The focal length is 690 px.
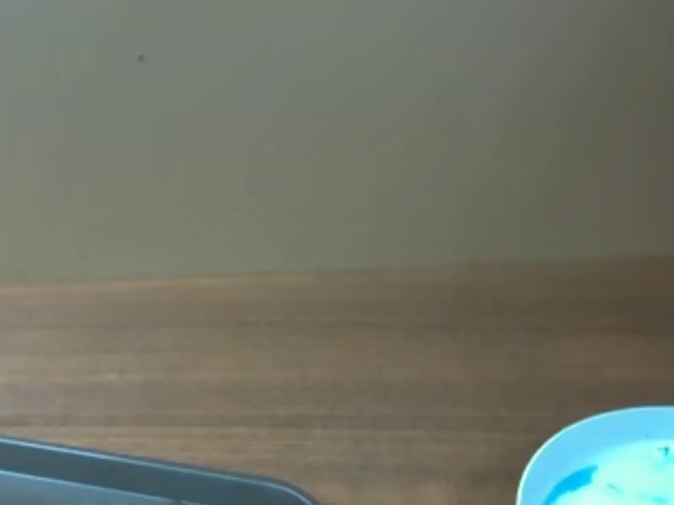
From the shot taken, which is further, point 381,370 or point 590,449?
point 381,370

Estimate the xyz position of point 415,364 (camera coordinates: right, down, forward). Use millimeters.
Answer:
(52, 78, 483)

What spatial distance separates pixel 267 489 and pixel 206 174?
31.6 centimetres

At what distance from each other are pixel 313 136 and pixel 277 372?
210 mm

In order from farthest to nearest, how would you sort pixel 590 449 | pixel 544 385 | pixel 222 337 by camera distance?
pixel 222 337 > pixel 544 385 > pixel 590 449

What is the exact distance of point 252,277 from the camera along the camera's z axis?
2.036 ft

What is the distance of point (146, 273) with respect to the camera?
622 millimetres

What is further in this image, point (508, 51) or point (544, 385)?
point (508, 51)

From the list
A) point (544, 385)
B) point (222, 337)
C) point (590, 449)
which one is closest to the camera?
point (590, 449)

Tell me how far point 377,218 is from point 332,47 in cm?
14.9

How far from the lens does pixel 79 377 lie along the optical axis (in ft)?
1.550

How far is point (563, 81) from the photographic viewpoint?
571 mm

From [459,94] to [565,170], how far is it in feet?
0.365

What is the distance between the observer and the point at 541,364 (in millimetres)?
482

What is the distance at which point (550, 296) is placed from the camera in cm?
57.2

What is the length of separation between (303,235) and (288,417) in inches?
8.76

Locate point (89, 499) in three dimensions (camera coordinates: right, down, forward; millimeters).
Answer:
(-135, 135, 354)

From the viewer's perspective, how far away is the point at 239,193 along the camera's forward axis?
1.955 feet

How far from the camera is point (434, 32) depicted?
551mm

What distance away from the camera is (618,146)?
1.953ft

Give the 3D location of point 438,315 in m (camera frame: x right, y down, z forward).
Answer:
(0.076, 0.050, 0.549)

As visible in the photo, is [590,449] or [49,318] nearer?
[590,449]

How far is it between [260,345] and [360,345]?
0.241 ft
